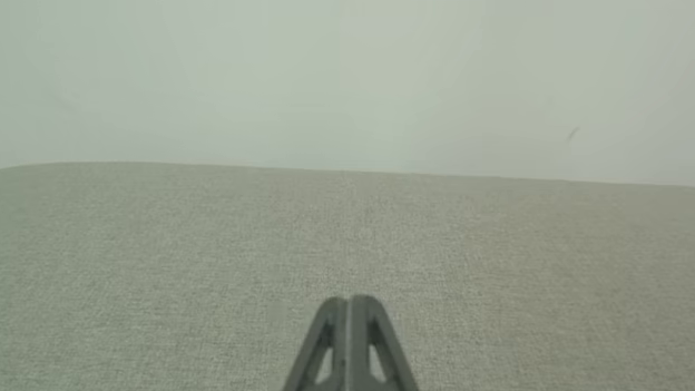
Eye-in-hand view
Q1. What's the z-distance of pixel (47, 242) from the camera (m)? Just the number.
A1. 0.341

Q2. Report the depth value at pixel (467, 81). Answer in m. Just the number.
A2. 0.621

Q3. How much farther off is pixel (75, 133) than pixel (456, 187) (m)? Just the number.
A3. 0.182

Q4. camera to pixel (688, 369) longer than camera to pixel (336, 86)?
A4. no

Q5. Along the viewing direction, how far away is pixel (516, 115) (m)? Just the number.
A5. 0.634

